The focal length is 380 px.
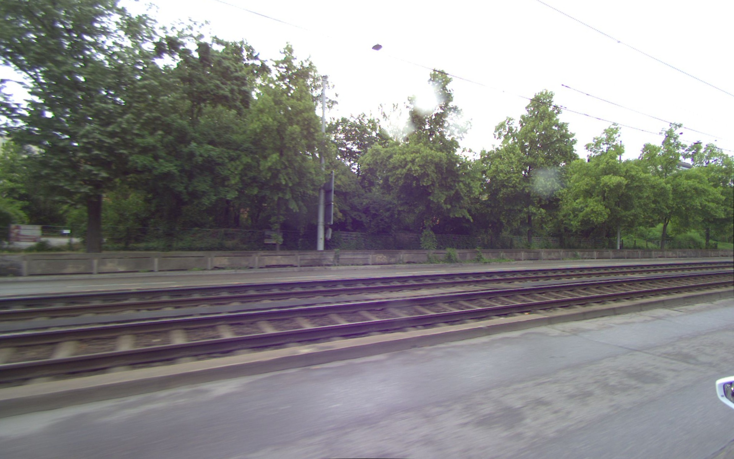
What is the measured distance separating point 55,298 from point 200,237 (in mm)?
17798

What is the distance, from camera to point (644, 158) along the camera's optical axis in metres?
40.1

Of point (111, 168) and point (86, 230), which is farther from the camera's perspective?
point (86, 230)

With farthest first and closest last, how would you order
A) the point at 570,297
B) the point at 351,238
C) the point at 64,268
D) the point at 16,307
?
the point at 351,238 > the point at 64,268 > the point at 570,297 > the point at 16,307

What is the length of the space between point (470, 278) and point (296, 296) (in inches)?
241

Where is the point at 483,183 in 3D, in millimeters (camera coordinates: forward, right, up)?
(30735, 9299, 3790)

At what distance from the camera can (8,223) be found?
1899 centimetres

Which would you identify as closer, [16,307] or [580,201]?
[16,307]

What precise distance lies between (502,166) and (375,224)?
10.9 metres

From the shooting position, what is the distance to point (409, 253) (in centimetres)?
2286

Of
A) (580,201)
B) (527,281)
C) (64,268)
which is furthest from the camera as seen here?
(580,201)

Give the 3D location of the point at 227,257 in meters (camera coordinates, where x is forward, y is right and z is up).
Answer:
(17.67, -6.69, -1.12)

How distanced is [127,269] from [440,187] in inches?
714

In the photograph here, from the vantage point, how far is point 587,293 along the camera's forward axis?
29.1 ft

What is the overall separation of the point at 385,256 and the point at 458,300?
13.5m

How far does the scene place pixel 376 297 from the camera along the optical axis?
25.1ft

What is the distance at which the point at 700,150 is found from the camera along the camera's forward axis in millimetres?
44916

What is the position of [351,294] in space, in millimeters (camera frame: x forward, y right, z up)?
(8533, -428, -1362)

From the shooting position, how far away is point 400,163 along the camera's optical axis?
24867mm

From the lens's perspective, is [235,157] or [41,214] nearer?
[235,157]

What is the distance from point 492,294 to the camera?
934 centimetres

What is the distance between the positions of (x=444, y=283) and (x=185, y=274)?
10090 mm

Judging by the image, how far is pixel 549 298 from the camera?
816cm
